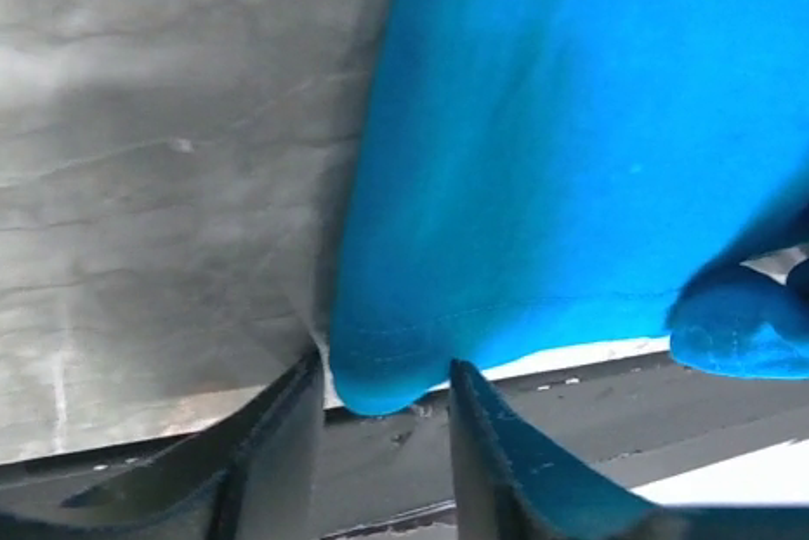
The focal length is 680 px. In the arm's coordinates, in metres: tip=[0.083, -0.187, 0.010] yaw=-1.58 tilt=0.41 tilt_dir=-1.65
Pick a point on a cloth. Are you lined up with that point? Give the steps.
Cloth: pixel (653, 79)
Going straight down, the gripper lands at: (383, 371)
Gap right in the picture ≈ 0.050 m
Gap up in the picture ≈ 0.062 m
Picture right, in the arm's axes = (cos(yaw), sin(yaw)) = (cos(-1.58), sin(-1.58)) = (-0.009, -1.000)
Picture up, in the arm's axes = (-sin(yaw), cos(yaw)) = (1.000, -0.009)
Move = gap right · picture right + gap up · picture up = 0.050 · (-0.009, -1.000) + 0.062 · (1.000, -0.009) = (0.062, -0.051) m
New position = tip + move = (0.083, -0.187) + (0.062, -0.051) = (0.145, -0.238) m
Distance to move = √(0.062² + (-0.051)²) = 0.080 m
Lined up (within 0.02 m)? 0.080 ≥ 0.02, so no
